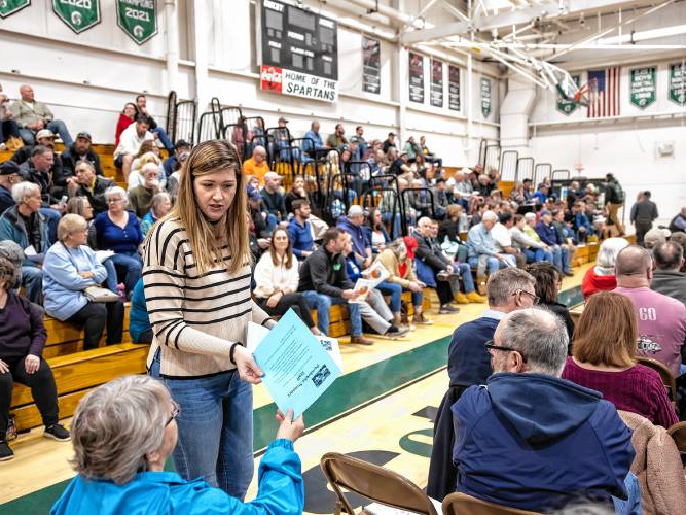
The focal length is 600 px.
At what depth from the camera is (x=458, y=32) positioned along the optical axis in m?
13.1

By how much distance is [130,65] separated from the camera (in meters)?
9.54

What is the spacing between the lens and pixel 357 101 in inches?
547

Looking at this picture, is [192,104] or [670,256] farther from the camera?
[192,104]

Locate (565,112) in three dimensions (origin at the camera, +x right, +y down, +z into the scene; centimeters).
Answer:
(698, -454, 1863)

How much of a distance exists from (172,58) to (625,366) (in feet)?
30.9

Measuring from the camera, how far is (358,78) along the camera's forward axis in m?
13.9

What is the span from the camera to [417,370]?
5.06 metres

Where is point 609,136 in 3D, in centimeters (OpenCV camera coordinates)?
(808, -367, 1798)

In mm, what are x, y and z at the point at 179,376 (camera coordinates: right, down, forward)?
(-446, 324, 1634)

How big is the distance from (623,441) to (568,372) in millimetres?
741

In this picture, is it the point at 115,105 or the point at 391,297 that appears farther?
the point at 115,105

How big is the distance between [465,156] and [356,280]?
12.5 m

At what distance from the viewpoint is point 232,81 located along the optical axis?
10992 millimetres

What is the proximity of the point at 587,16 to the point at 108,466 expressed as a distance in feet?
64.8

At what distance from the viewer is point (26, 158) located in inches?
251

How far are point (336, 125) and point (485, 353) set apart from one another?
10.9 meters

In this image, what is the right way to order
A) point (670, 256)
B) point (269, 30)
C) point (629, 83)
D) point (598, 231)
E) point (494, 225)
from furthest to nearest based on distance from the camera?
1. point (629, 83)
2. point (598, 231)
3. point (269, 30)
4. point (494, 225)
5. point (670, 256)

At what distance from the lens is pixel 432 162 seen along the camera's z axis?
1410 centimetres

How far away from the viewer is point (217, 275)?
5.45 ft

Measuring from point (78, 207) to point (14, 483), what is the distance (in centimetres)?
273

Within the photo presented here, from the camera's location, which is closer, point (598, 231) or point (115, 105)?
point (115, 105)

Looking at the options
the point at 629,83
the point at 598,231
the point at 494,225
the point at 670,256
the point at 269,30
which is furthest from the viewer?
the point at 629,83
